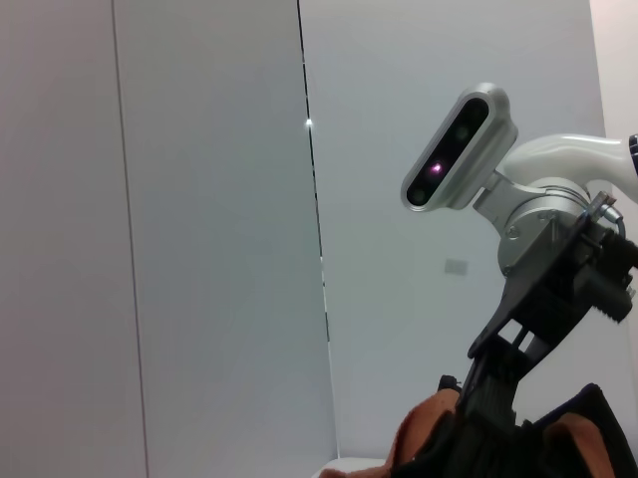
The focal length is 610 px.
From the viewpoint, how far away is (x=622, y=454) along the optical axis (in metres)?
0.328

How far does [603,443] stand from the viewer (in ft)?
1.067

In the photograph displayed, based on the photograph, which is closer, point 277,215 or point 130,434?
point 130,434

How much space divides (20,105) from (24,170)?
1.98 inches

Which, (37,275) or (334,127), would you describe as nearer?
(37,275)

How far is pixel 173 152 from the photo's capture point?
63.1 centimetres

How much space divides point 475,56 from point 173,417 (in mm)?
628

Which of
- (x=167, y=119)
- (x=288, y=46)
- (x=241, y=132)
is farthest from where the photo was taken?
(x=288, y=46)

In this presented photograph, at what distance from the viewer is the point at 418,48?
2.926 feet

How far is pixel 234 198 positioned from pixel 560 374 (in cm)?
49.9

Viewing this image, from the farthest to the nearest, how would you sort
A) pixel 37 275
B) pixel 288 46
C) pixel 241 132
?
pixel 288 46 → pixel 241 132 → pixel 37 275

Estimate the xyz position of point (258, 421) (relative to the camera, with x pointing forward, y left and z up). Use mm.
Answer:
(737, 65, -218)

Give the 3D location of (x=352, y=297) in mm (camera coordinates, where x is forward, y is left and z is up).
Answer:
(937, -62, -86)

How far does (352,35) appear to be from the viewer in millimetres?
924

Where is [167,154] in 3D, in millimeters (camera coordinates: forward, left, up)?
(622, 147, 89)

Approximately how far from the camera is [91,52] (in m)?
0.536

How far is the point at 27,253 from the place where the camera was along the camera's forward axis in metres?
0.451

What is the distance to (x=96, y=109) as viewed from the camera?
53.4 centimetres

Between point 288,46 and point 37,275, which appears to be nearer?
point 37,275

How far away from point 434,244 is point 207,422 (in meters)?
0.425

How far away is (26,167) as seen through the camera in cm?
45.8

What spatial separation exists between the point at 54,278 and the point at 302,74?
60.1 cm

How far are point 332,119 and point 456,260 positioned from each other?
28.7 cm
